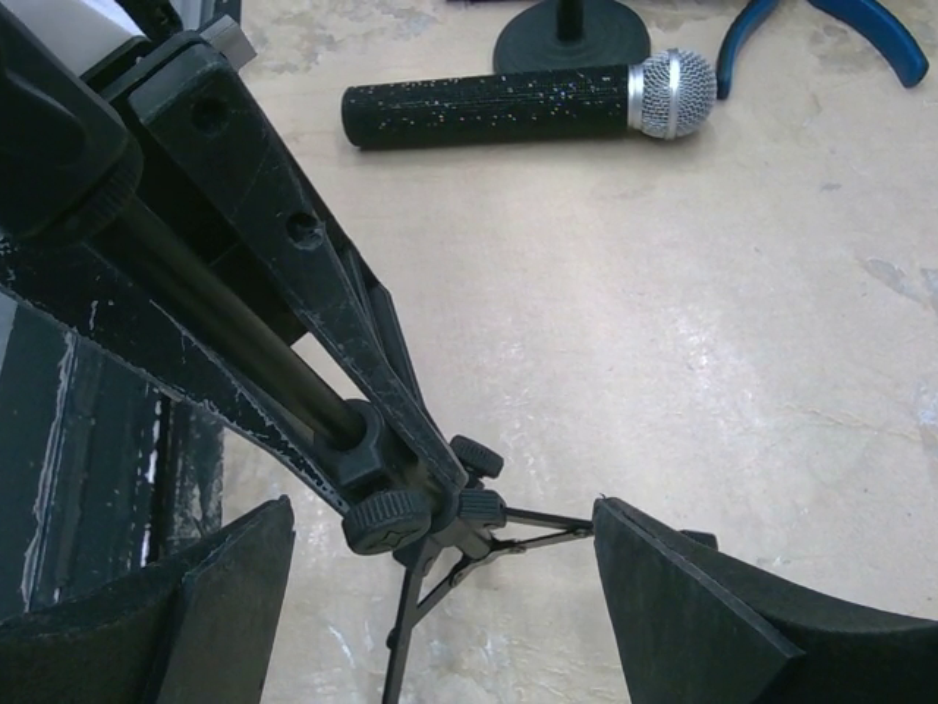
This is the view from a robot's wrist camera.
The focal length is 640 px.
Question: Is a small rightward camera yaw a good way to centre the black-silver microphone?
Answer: Yes.

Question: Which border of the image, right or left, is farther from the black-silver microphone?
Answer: Left.

